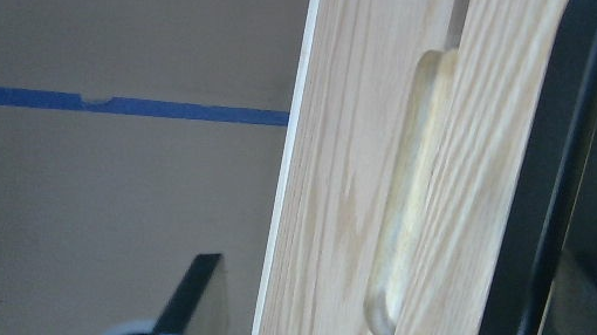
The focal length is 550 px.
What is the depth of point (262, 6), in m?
0.340
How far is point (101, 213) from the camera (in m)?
0.332
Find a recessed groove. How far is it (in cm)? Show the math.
Location: (417, 186)
Opposite edges: (373, 334), (442, 50)
Size in pixels = √((442 − 373)² + (334 − 50)²) = 292 px
Actual size ≈ 12.3 cm
Distance = focal length × actual size ÷ size in pixels = 550 × 12.3 ÷ 292 = 23.2 cm
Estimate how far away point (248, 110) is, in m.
0.353
